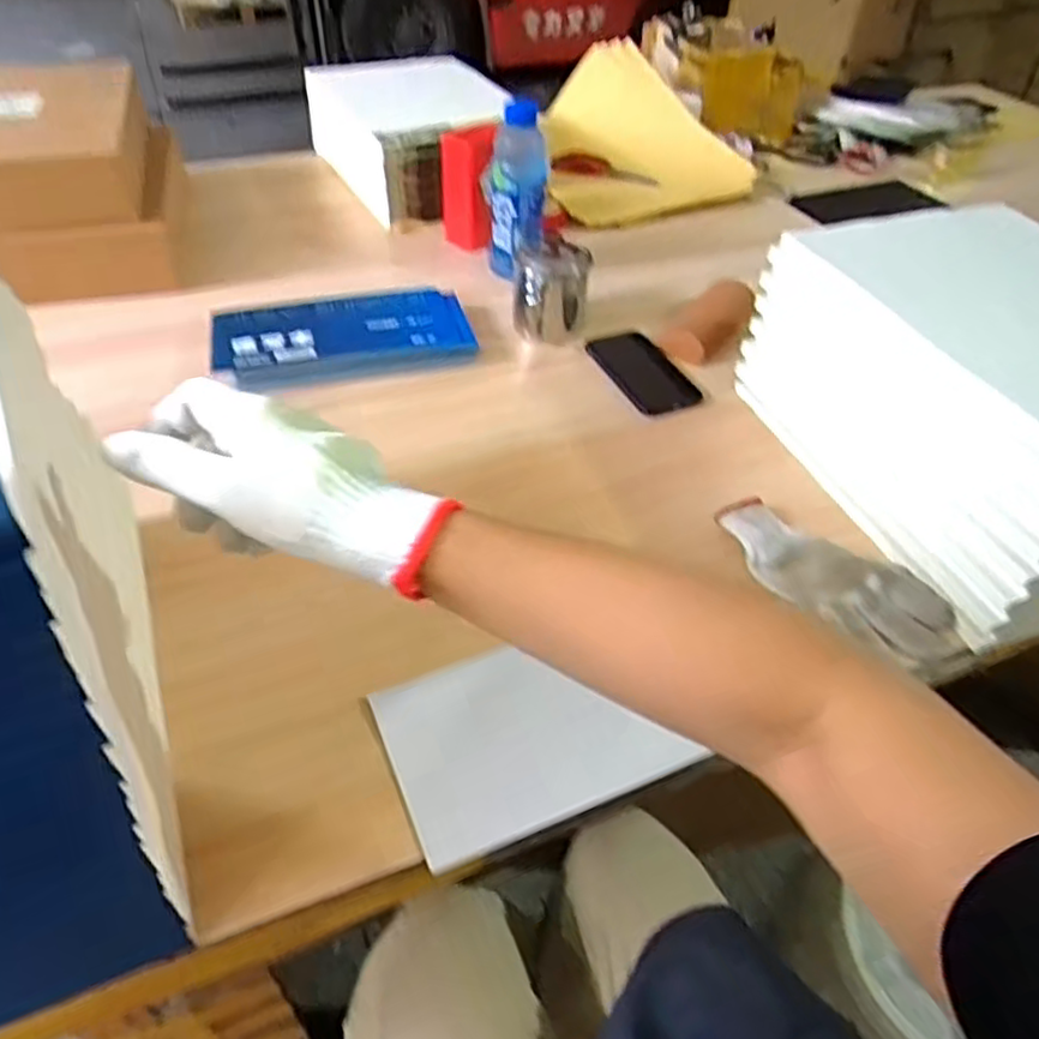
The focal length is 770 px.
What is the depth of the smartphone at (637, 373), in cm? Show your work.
Edges: (584, 346), (703, 399)
Actual span across the view ~ 14.8 cm
Span in the image = sqrt((703 - 584)**2 + (399 - 346)**2) = 130 px
Distance from the camera = focal length * actual span / span in the image = 770 * 14.8 / 130 = 87.7 cm
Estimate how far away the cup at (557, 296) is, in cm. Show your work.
Edges: (552, 235), (552, 344)
Actual span across the view ~ 12.8 cm
Span in the image = 344 - 235 = 109 px
Distance from the camera = focal length * actual span / span in the image = 770 * 12.8 / 109 = 90.4 cm
